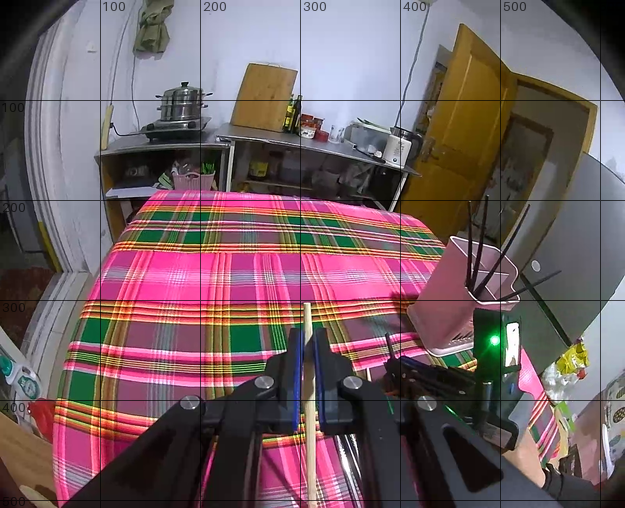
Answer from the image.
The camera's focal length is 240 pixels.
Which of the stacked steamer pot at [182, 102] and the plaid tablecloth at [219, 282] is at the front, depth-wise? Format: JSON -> {"value": "plaid tablecloth"}
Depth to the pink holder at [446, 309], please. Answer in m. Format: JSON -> {"value_m": 0.282}
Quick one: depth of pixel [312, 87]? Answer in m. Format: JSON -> {"value_m": 1.207}
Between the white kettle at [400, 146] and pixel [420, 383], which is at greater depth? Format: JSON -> {"value": "white kettle at [400, 146]"}
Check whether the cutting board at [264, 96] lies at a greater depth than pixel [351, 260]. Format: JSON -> {"value": true}
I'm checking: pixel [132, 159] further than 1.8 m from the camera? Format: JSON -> {"value": false}
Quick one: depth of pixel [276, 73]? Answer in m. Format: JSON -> {"value_m": 1.071}
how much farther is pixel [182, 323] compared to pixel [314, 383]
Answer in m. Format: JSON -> {"value_m": 0.137}
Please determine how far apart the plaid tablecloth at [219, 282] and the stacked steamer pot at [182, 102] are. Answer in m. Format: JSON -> {"value_m": 1.151}
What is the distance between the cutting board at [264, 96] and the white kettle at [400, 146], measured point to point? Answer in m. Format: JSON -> {"value_m": 0.875}
